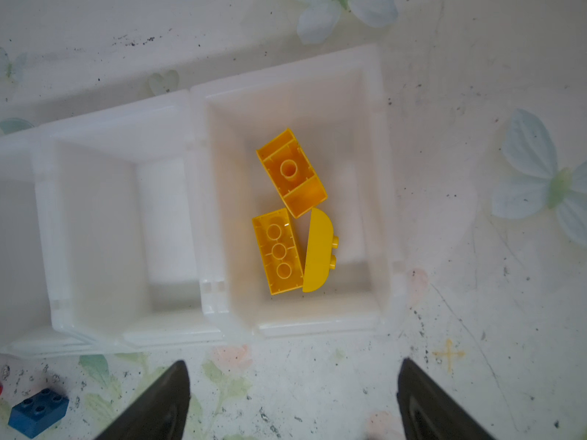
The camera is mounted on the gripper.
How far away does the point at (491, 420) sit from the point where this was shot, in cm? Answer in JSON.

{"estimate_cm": 20.5}

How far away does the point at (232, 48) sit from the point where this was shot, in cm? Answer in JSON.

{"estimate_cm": 24.5}

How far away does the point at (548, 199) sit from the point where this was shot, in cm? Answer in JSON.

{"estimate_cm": 20.2}

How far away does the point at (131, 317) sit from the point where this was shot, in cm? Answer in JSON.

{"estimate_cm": 22.3}

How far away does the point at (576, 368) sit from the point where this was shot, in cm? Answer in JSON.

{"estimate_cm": 19.7}

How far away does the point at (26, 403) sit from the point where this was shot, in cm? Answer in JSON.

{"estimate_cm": 25.4}

